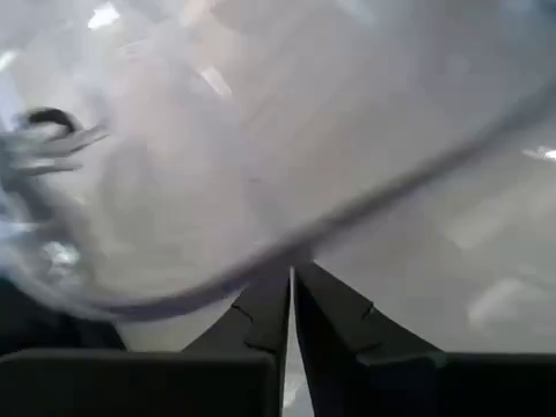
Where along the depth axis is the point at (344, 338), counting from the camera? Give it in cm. 6.3 centimetres.
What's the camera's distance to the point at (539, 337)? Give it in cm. 12.3 centimetres.
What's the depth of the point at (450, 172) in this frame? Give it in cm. 13.9 centimetres.
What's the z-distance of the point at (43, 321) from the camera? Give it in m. 0.141 metres.
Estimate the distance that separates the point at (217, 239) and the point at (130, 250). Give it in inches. 2.0 inches.
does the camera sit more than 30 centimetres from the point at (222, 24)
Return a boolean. False
